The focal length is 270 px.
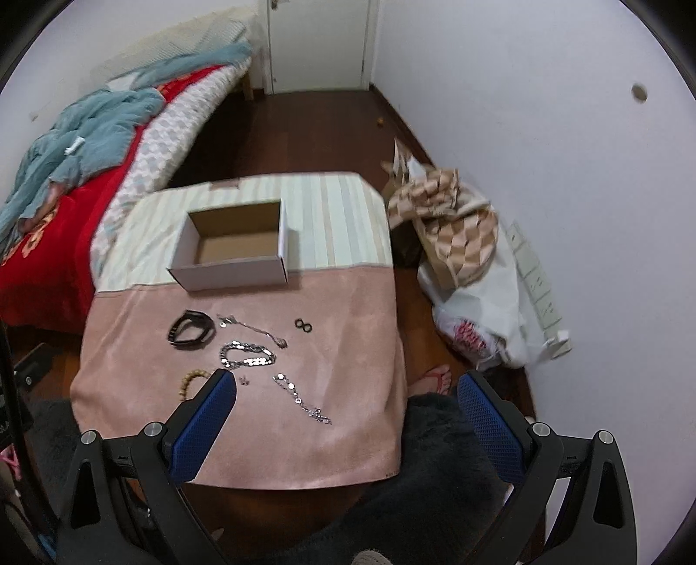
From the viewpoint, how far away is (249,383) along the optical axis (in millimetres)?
339

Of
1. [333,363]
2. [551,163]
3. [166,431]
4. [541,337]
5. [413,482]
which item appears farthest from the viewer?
[541,337]

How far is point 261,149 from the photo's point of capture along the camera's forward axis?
135.5 cm

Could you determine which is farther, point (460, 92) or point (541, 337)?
point (460, 92)

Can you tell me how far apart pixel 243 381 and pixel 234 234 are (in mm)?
269

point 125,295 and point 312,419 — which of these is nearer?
point 312,419

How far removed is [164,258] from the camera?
16.73 inches

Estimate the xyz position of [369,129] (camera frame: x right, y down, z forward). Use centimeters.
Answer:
(15.9, -109.2, 152.2)

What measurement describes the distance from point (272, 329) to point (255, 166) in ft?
3.989

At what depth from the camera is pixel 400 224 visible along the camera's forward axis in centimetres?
81.5

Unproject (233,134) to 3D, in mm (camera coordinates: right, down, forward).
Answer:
(-749, -1077, 1446)

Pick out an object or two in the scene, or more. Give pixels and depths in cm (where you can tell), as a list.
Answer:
- chunky silver bracelet (245, 354)
- thin silver chain (280, 343)
- sandal (435, 378): 74.6 cm
- sequin chain (302, 399)
- black wristband (191, 333): 36.5 cm
- pink cloth (348, 347): 37.5 cm

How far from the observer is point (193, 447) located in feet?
0.216

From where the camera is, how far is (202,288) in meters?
0.397

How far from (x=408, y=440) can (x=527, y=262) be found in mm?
666

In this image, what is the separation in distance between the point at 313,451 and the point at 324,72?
2600 millimetres

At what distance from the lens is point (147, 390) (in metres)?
0.311

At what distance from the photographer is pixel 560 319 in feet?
1.894
